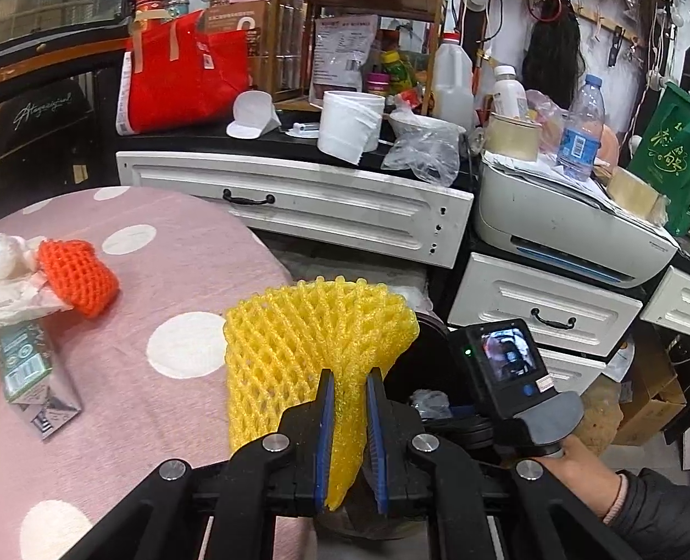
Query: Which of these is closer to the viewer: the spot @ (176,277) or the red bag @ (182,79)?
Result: The spot @ (176,277)
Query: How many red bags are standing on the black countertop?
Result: There is one red bag on the countertop.
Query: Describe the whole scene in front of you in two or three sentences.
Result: My gripper is holding a piece of yellow foam netting beside a table covered with a pink cloth with white dots. On the table are an orange-red foam net, some crumpled white material and a small carton. Behind it are white drawers with black handles, a cluttered black countertop with a red bag, and a printer with bottles and rolls of tape on top, while a person's hand is visible at the right.
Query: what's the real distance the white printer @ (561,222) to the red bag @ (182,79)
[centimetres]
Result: 74.8 cm
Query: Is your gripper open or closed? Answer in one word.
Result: Closed
